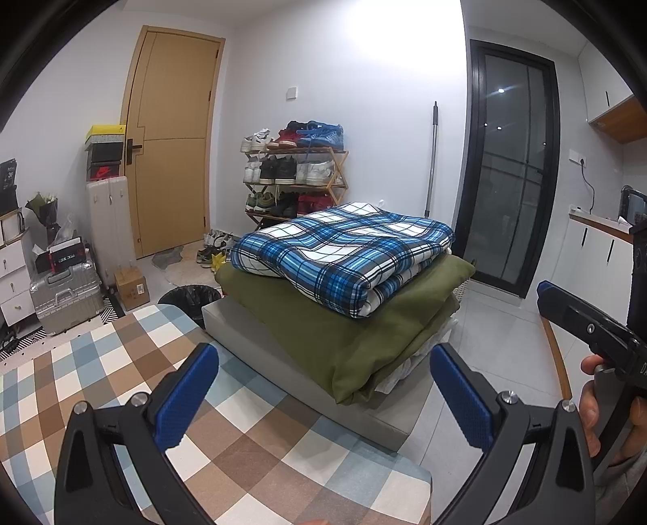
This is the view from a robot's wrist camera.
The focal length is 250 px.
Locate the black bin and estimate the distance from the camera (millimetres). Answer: (190, 297), 799mm
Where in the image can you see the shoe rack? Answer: (295, 178)
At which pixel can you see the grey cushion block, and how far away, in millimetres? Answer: (283, 364), 312mm
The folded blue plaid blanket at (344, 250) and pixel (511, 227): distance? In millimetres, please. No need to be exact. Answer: 1677
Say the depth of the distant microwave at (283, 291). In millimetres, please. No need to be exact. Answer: Distant microwave not found.
